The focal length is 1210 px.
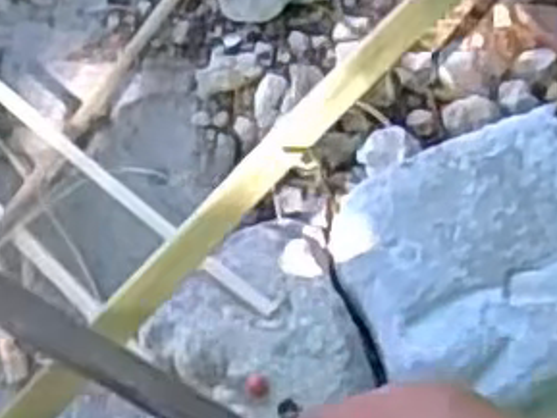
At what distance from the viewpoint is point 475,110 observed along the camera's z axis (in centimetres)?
95.5

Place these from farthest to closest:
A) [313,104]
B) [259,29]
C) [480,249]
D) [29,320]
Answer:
[259,29]
[480,249]
[313,104]
[29,320]

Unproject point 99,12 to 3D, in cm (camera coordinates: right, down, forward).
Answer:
(-15.8, -17.4, 106.8)

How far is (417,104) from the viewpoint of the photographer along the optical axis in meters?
0.987

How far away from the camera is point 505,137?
0.874 metres

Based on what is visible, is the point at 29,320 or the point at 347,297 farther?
the point at 347,297

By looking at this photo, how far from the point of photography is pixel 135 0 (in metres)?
1.073

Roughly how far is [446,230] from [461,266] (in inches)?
1.27

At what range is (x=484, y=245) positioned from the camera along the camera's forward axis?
82.6 centimetres

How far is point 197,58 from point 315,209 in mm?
186

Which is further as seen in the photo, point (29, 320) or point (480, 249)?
point (480, 249)

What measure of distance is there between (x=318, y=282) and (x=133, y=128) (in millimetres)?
235

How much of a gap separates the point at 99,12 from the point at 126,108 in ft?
0.353

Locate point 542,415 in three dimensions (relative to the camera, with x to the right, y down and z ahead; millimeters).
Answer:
(173, 135, 796)

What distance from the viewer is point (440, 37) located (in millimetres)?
1014

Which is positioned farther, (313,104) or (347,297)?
(347,297)

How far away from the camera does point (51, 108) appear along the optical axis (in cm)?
101.0

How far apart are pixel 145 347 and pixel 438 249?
21.3cm

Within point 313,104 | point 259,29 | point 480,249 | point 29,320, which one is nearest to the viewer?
point 29,320

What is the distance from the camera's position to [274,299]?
85.9cm

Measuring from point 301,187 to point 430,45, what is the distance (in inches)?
6.85

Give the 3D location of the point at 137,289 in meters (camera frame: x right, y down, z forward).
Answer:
(-0.048, 0.028, 0.424)

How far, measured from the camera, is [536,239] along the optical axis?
32.56 inches
